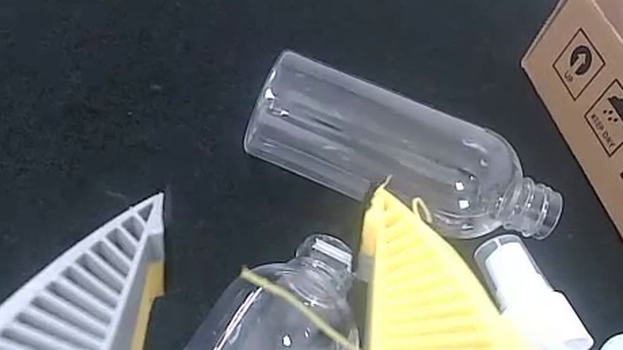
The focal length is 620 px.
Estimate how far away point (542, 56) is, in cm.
31.0
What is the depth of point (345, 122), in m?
0.228
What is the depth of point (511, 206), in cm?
22.4
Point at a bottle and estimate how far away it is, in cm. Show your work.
Position in the image: (327, 125)
Endpoints: (258, 99), (557, 219)
Apparent span = √((557 - 258)² + (219 - 99)²) = 322 px
Physical span ≈ 11.6 cm
Distance = focal length × physical span / apparent span = 620 × 11.6 / 322 = 22.3 cm
